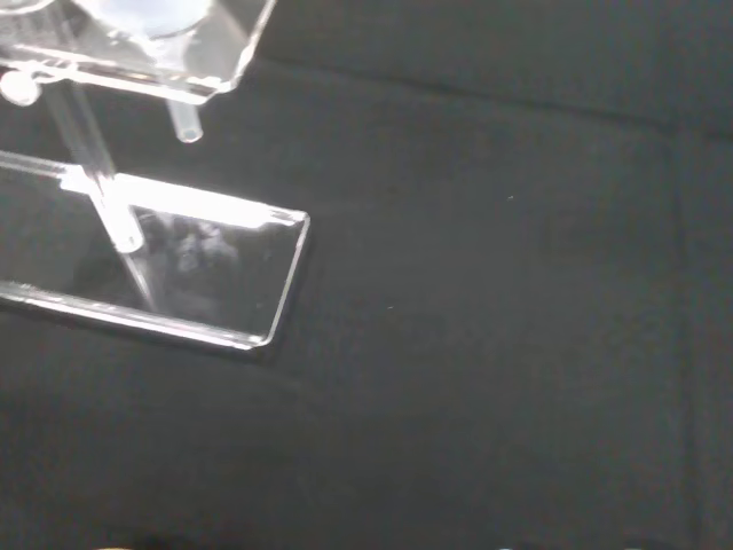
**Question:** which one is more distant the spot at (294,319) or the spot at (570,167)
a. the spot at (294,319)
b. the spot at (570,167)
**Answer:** b

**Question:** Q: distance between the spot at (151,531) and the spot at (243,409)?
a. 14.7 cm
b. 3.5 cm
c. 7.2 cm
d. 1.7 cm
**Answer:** c

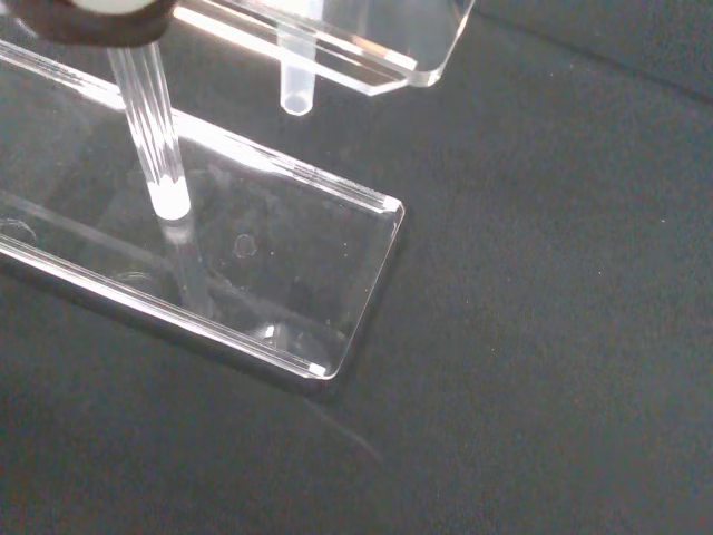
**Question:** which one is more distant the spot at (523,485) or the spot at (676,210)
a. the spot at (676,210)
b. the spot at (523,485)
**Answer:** a

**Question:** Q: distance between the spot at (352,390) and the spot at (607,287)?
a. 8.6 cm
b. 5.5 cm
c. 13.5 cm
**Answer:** c

